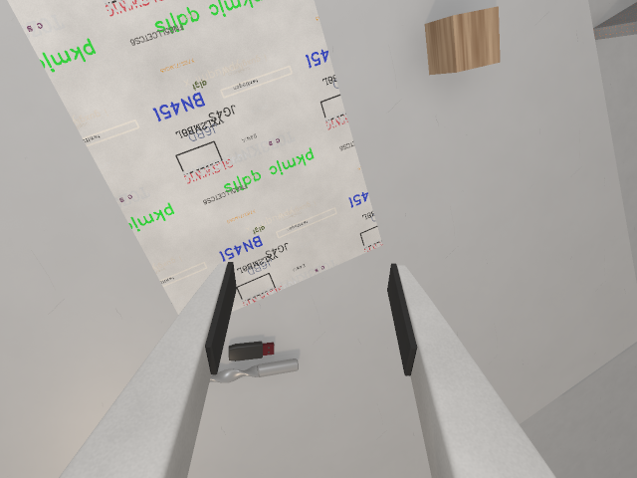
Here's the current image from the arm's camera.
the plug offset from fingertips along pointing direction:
0.148 m
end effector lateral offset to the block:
right: 0.123 m
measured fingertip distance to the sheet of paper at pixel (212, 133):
0.227 m
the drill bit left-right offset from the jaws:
left: 0.059 m
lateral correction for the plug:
left
